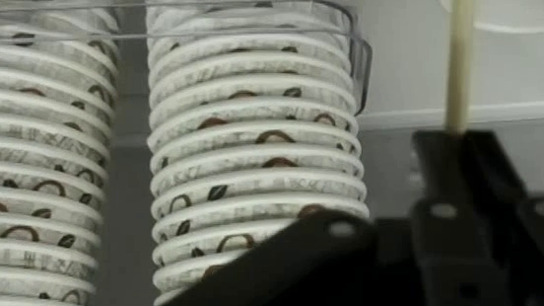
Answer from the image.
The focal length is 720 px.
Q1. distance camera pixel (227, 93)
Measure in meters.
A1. approximately 0.276 meters

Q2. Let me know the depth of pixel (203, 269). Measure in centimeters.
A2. approximately 26.2 centimeters

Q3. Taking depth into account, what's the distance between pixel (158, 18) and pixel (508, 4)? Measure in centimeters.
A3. approximately 14.2 centimeters

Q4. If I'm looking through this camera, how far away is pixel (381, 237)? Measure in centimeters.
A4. approximately 12.8 centimeters

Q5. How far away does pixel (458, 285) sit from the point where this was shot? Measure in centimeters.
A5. approximately 9.8 centimeters

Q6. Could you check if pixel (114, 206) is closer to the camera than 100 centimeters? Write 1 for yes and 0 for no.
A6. 1

